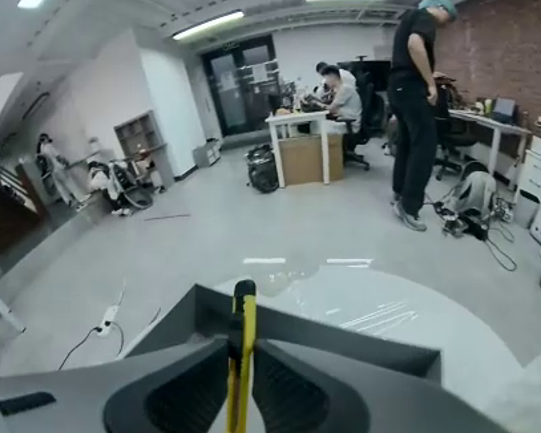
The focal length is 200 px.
[request] Could you figure out which of pixel (x=128, y=243) and pixel (x=141, y=94) is farther away?
[reply] Pixel (x=141, y=94).
[request] Give the depth of pixel (x=108, y=197) relative to the camera. (in metres)
[reply] Approx. 2.45 m.
[request] distance from camera to pixel (x=107, y=109), in metres?
[reply] Approx. 2.73 m.
[request] From pixel (x=335, y=105), how far is pixel (x=128, y=243), in metres?
[reply] Approx. 2.69 m.
[request] Estimate the distance between the camera and pixel (x=335, y=105). (in metres)
[reply] Approx. 2.14 m.
[request] Please compute the straight-line distance between pixel (x=141, y=219) and pixel (x=108, y=197). (in metres)
[reply] Approx. 0.96 m.
[request] Please compute the straight-line distance between pixel (x=107, y=109) and pixel (x=261, y=190). (in metres)
[reply] Approx. 3.31 m.
[request] What depth would a depth sensor at the camera report for pixel (x=261, y=190), in metres?
[reply] Approx. 2.23 m.
